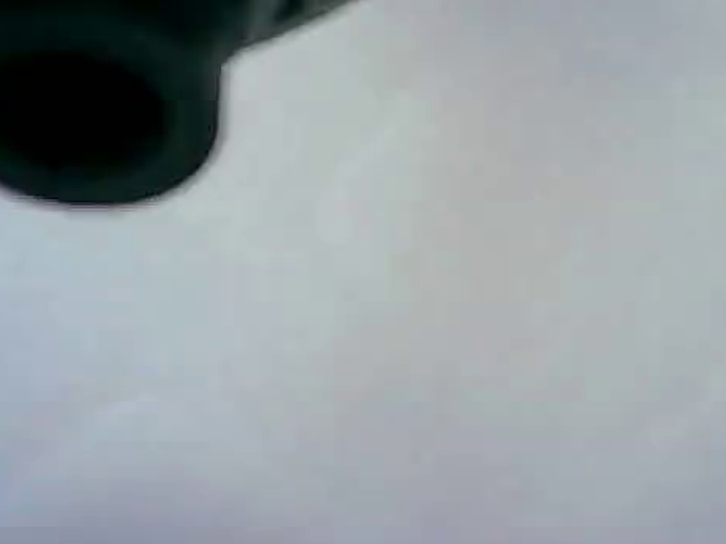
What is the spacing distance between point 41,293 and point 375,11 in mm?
129

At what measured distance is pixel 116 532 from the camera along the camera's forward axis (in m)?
0.254

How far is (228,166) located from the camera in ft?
0.653

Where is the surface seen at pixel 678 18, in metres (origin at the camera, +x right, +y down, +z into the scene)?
(0.080, -0.064, 0.174)

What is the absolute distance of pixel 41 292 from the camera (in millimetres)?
220

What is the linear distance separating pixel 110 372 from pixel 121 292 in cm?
2.8

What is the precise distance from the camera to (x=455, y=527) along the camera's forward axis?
0.242 meters

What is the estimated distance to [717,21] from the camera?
174mm

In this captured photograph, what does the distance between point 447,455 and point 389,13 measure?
13.7cm

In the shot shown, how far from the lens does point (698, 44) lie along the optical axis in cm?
17.6

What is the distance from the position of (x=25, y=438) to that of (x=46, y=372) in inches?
1.06

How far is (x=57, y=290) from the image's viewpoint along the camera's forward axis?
0.718 feet

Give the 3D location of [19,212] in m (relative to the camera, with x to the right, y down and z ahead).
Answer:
(-0.099, -0.017, 0.211)

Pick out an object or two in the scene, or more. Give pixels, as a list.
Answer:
- black sleeve (65, 112)

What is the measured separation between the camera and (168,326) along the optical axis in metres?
0.220
